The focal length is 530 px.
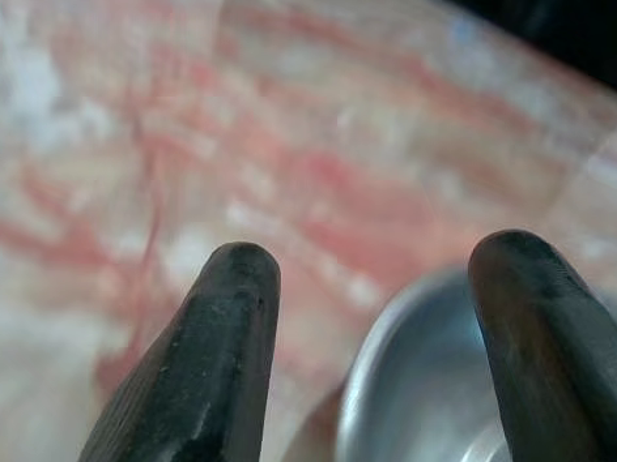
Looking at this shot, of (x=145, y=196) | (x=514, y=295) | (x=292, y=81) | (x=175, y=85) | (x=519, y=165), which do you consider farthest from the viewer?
(x=519, y=165)

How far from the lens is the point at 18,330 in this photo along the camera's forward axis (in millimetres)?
148

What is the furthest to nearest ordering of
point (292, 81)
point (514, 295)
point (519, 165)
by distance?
1. point (519, 165)
2. point (292, 81)
3. point (514, 295)

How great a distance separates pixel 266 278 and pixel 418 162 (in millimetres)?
238

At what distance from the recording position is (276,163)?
256mm

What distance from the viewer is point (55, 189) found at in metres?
0.19

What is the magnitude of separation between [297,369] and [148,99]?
0.16 m

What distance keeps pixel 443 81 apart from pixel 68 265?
375 mm

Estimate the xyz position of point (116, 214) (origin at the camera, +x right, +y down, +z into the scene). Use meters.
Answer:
(-0.068, -0.006, 0.194)

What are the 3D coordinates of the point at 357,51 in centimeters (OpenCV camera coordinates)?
(4.0, -14.5, 42.7)

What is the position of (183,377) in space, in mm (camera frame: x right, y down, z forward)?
(-15, 18, 64)

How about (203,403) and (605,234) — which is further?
(605,234)

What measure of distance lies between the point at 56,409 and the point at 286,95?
22.5 cm

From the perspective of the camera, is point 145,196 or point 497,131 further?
point 497,131

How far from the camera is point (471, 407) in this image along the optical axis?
178 mm

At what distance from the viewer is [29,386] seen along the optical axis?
0.14 metres

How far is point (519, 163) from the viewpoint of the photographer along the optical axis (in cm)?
37.9

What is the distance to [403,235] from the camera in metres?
0.25

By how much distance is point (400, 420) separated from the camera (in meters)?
0.16

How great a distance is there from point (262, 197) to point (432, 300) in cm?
9.2

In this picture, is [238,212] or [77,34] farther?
[77,34]

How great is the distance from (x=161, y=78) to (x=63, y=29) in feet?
0.18

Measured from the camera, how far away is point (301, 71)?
1.155ft
